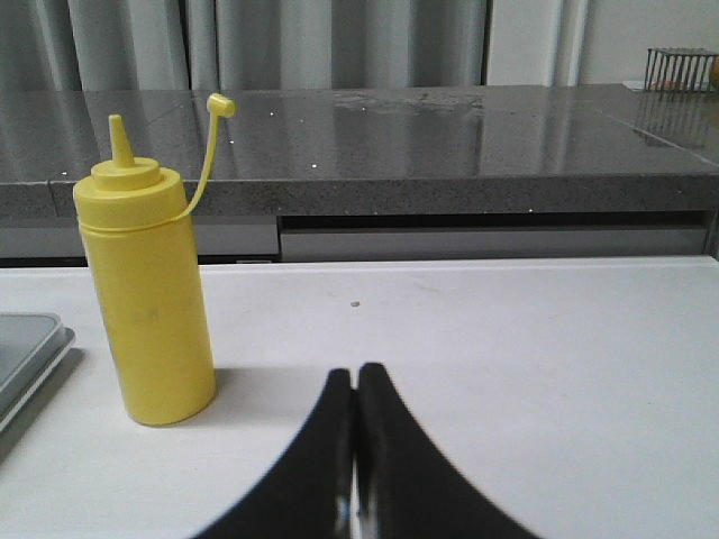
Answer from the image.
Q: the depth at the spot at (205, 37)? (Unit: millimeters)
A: Its depth is about 1071 mm.
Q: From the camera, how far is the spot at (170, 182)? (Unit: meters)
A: Estimated at 0.332 m.
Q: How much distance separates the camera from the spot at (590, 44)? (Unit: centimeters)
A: Its depth is about 107.3 cm.
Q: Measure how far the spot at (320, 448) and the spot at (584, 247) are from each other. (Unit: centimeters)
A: Around 58.5 cm.
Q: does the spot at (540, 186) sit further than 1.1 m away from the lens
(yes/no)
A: no
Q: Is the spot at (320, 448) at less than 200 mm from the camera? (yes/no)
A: yes
